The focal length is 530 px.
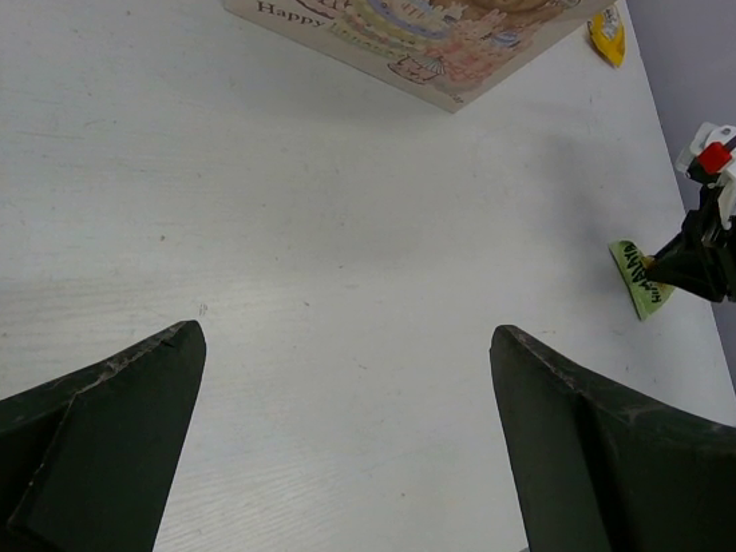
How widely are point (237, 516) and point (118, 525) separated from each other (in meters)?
0.200

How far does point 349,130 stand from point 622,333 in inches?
13.88

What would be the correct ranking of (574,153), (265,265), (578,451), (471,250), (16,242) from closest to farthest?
(578,451) → (16,242) → (265,265) → (471,250) → (574,153)

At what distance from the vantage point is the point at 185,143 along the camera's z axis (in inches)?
12.25

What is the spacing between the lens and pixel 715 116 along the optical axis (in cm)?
69.1

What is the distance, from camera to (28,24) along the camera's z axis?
27.5cm

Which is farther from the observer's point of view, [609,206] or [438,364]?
[609,206]

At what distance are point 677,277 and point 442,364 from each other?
0.941ft

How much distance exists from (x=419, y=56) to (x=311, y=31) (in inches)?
3.11

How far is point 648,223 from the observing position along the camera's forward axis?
617 millimetres

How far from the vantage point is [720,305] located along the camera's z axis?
0.697 m

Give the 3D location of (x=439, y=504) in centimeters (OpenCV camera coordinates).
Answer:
(4.9, 15.6, 35.8)

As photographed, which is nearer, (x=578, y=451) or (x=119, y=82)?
(x=578, y=451)

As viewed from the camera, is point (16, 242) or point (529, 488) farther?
point (16, 242)

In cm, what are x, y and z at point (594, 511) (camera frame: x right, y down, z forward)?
(3.6, 3.7, 8.2)

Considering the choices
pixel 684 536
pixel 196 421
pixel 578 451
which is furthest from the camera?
pixel 196 421

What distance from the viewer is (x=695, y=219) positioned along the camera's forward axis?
0.461 meters

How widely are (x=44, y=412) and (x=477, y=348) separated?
357 mm

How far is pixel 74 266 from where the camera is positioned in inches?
10.34

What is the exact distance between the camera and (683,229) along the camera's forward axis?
18.58 inches

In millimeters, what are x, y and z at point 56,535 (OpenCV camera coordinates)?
(-49, 41, 81)

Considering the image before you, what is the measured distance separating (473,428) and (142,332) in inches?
9.58

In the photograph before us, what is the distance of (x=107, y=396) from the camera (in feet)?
0.315
